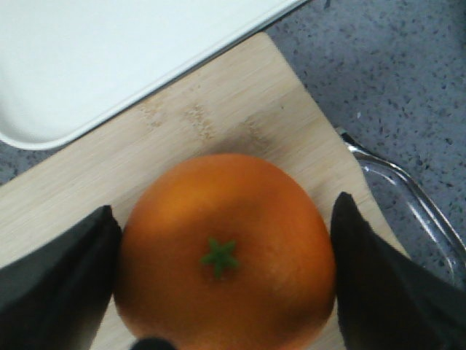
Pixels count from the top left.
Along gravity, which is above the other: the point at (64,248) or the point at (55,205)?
point at (64,248)
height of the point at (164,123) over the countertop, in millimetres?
16
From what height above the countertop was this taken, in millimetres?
172
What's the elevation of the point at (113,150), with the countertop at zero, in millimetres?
16
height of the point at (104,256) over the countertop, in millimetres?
73
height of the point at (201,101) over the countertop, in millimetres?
16
